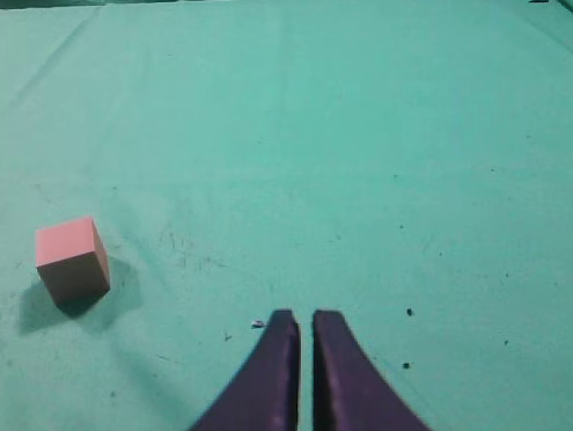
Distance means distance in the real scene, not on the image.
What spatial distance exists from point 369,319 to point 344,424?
0.720 feet

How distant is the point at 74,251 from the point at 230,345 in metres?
0.093

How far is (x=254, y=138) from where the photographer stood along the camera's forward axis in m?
0.425

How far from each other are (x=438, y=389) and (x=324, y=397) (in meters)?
0.193

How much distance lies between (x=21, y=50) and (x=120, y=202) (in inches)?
11.68

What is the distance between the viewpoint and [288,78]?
49.4 centimetres

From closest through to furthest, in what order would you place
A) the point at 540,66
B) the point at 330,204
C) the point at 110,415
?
the point at 110,415 < the point at 330,204 < the point at 540,66

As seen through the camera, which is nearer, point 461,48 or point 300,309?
point 300,309

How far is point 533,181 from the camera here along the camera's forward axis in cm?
36.3

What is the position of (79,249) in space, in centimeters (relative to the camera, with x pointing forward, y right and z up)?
(29.5, -10.5, -1.7)

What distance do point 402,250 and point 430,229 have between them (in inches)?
0.98

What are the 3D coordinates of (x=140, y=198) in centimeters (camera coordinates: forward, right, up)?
(37.9, -9.6, 1.1)

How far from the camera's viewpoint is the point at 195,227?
1.160 ft

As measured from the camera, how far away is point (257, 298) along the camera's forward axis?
0.307 meters

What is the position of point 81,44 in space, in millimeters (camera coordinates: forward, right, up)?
(577, -206, 172)

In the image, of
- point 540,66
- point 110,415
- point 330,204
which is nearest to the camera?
point 110,415

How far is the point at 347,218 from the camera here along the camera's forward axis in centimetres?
34.9

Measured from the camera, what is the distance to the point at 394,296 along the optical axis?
0.987ft

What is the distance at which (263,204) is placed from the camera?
0.365 m

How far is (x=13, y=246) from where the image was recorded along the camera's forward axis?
1.153 ft

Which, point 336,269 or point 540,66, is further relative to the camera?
point 540,66

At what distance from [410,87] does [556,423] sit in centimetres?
29.5

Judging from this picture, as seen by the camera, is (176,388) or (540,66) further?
(540,66)
